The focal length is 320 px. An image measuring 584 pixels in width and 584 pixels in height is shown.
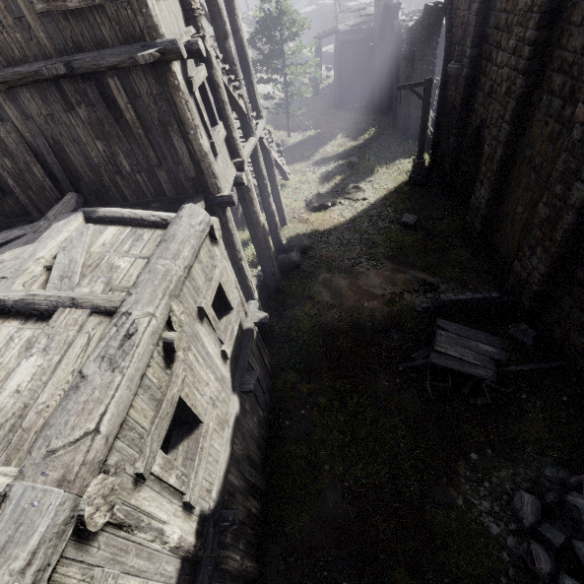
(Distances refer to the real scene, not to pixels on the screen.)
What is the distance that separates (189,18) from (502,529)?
12519mm

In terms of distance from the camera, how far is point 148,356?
3585 mm

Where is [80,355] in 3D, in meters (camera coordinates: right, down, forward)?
(-2.44, 0.73, 3.70)

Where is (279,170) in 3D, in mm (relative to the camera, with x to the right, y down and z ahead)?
(-641, -6303, 16614)

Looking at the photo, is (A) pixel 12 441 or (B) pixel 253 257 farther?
(B) pixel 253 257

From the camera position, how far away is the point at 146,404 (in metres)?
3.59

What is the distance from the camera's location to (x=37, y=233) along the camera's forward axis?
638 cm

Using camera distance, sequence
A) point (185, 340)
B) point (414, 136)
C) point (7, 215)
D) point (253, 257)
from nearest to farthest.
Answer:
point (185, 340) < point (7, 215) < point (253, 257) < point (414, 136)

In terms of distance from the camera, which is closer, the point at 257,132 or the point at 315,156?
the point at 257,132

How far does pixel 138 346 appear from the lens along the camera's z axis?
348 centimetres

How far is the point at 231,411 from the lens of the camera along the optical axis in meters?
5.76

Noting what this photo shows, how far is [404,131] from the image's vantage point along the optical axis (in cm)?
2221

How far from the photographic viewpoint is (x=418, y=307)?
1073 centimetres

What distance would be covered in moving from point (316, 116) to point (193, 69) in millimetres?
23664

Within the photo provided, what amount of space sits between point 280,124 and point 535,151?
21.9m

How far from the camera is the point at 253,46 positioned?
20.8 meters

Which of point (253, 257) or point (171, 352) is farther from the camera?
point (253, 257)

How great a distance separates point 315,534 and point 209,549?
3015 millimetres

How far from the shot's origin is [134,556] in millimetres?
3144

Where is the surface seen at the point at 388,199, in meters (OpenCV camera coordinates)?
(5.03, -4.78, 16.31)

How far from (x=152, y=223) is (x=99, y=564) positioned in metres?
4.81

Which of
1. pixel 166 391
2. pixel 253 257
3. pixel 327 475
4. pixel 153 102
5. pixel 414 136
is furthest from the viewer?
pixel 414 136

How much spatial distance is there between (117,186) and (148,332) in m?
5.42
